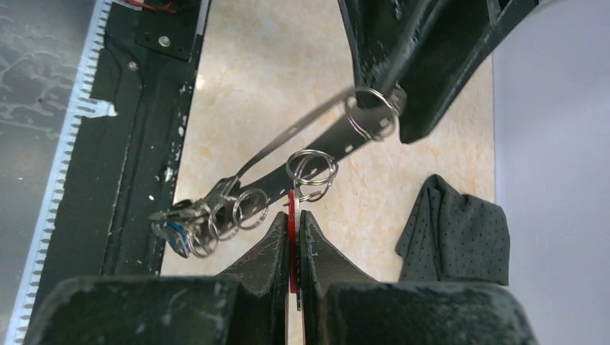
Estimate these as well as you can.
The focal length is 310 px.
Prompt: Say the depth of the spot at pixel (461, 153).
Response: Estimated at 69.7 centimeters.

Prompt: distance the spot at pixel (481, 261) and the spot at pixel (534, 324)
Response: Around 20.5 centimeters.

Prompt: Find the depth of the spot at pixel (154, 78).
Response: Estimated at 40.5 centimeters.

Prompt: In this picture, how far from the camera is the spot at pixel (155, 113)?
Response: Close to 40.0 centimeters.

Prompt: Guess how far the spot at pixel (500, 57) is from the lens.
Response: Close to 82.1 centimeters.

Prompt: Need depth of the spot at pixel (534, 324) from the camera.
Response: The camera is 64.7 centimeters from the spot at pixel (534, 324).

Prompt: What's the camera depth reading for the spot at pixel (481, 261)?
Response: About 60.4 centimeters.

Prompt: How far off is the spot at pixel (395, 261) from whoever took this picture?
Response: Roughly 56.5 centimeters from the viewpoint.

